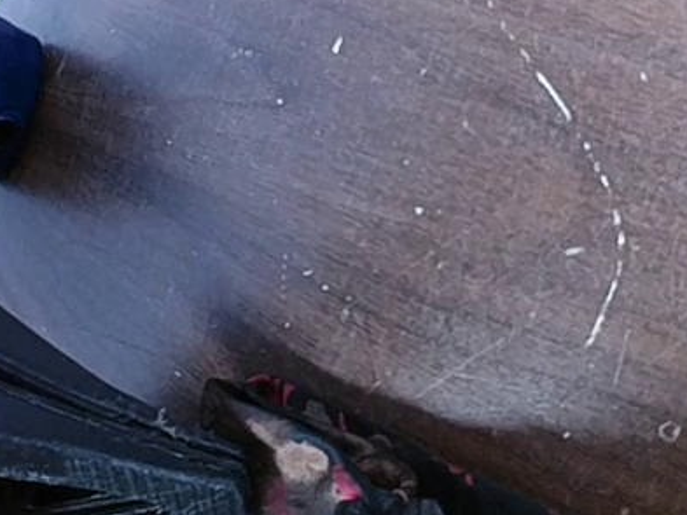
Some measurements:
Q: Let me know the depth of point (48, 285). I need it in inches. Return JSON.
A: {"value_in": 8.6}
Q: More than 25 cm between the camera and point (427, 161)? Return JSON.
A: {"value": false}
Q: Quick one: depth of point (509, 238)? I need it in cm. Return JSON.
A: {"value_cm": 11.0}
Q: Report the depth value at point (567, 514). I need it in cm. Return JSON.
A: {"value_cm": 9.5}
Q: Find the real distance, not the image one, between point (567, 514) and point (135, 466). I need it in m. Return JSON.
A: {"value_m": 0.079}
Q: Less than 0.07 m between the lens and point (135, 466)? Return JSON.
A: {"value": false}
